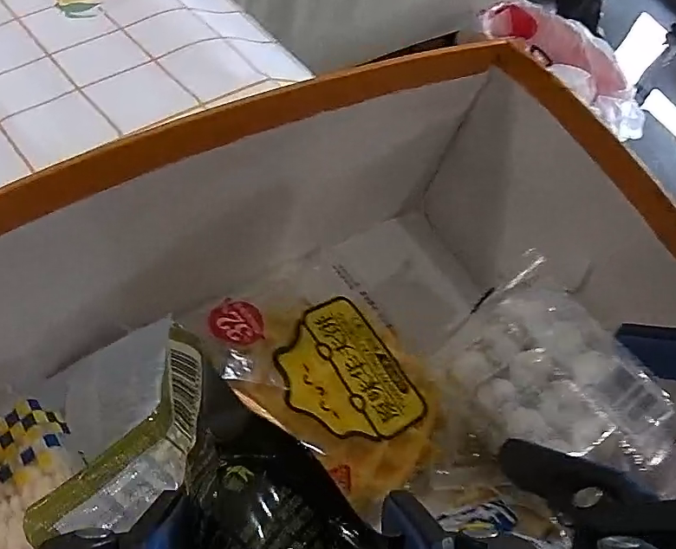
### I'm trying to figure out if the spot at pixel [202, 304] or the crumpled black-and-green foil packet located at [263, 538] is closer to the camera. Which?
That would be the crumpled black-and-green foil packet located at [263, 538].

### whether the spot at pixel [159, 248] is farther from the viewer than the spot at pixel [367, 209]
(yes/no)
no

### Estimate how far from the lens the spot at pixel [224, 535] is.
Maybe 0.126m.

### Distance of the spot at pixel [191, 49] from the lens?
About 0.359m from the camera.

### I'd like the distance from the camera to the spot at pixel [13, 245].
Somewhere near 0.154m.

